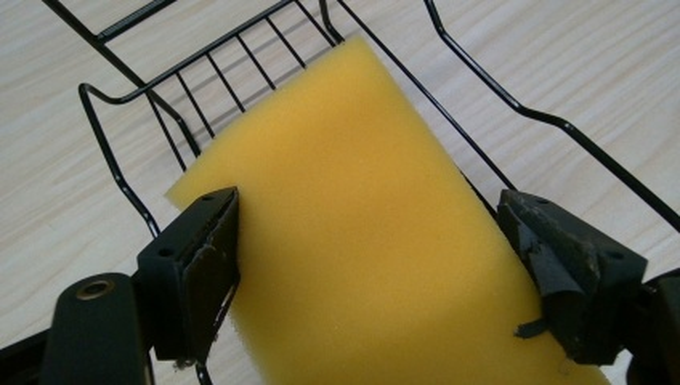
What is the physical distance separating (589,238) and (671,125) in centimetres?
15.6

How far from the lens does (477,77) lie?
0.621 feet

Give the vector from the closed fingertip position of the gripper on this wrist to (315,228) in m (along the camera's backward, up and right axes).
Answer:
(0.015, -0.004, -0.017)

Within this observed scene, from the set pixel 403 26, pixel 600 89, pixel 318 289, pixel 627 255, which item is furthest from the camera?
pixel 403 26

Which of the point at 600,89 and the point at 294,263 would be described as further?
the point at 600,89

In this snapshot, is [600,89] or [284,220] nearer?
[284,220]

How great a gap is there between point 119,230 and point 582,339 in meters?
0.207

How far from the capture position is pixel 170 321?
6.6cm

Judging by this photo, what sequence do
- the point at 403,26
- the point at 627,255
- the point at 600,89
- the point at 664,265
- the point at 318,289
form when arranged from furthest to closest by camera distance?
the point at 403,26 > the point at 600,89 > the point at 664,265 > the point at 318,289 > the point at 627,255

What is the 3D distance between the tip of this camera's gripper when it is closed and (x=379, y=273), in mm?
26

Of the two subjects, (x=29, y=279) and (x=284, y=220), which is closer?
(x=284, y=220)

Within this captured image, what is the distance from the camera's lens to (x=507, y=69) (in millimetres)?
189

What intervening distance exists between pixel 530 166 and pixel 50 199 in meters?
0.264

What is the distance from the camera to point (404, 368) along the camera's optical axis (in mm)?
83

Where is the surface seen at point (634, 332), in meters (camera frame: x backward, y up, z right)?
(-0.062, -0.025, 0.053)

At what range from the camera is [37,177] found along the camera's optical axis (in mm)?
207

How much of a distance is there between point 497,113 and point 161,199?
188mm

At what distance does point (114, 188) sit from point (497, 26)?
0.785 feet

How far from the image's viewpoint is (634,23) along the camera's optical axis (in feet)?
0.618

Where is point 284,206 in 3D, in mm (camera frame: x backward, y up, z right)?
(-100, -4, -15)

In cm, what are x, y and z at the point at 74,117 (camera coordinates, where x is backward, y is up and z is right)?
(-21.8, 4.7, -16.7)

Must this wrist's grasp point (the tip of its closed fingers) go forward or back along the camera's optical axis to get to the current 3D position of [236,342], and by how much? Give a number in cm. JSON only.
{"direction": "forward", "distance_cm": 5.0}

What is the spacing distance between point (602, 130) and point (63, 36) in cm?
34.3

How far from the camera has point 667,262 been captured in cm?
15.0

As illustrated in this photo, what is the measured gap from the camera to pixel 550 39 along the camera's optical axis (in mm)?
192

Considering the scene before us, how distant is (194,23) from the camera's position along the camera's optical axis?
23.0cm

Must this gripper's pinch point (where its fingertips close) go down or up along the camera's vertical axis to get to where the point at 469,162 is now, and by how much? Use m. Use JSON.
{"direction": "up", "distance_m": 0.021}
